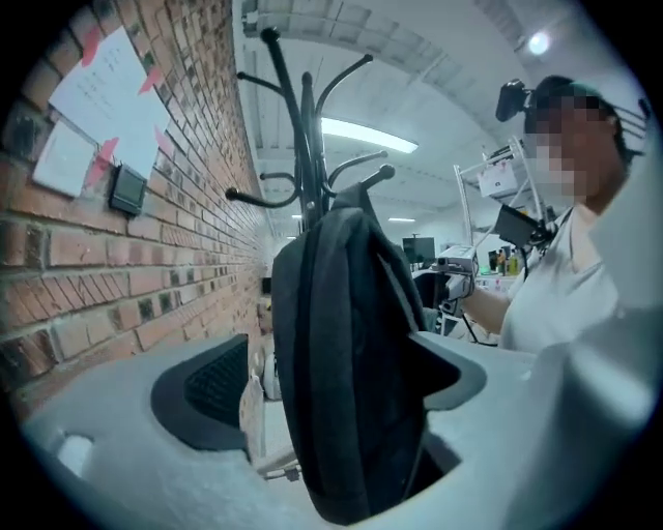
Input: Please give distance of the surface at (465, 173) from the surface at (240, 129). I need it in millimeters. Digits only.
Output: 1862
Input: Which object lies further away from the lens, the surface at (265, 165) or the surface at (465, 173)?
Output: surface at (265, 165)
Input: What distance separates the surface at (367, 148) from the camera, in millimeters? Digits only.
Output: 2054
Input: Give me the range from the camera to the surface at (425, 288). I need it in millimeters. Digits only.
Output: 329
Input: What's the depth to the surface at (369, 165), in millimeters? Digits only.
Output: 2497
